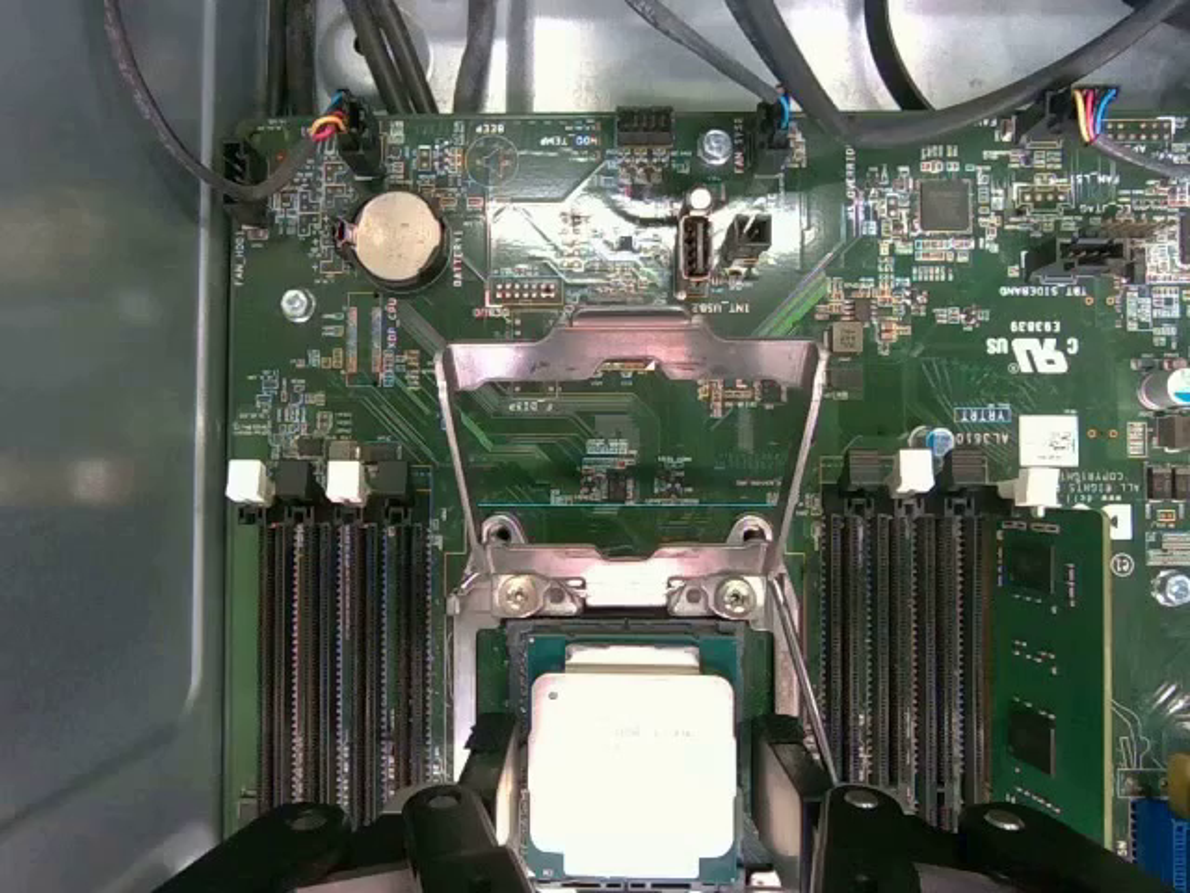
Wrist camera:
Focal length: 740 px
**For someone behind the camera facing the same way, is the motherboard at (986, 283) on their left-hand side?**
no

**Would cropping away the left half of the photo leave the chip at (943, 199) in it?**
yes

**Of the two upright gridlines in a rule-of-thirds overlay, which one, left or right, is more distant from the chip at (943, 199)?**
left

